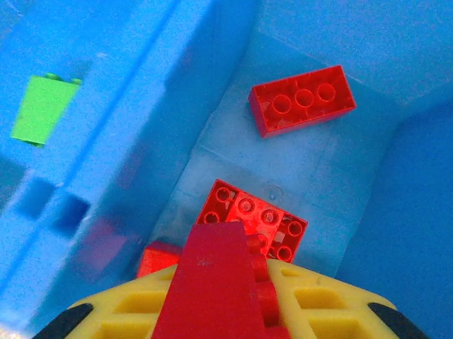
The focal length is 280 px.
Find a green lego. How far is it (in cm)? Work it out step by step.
Pixel: (47, 95)
Endpoints: (31, 144), (57, 76)
Apparent size = sqrt((57 - 31)^2 + (144 - 76)^2) = 73 px
True size ≈ 4.3 cm
Distance from the camera = focal length * true size / apparent size = 280 * 4.3 / 73 = 16.5 cm
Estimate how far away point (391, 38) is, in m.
0.164
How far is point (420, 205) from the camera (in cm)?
14.7
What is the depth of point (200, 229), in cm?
9.3
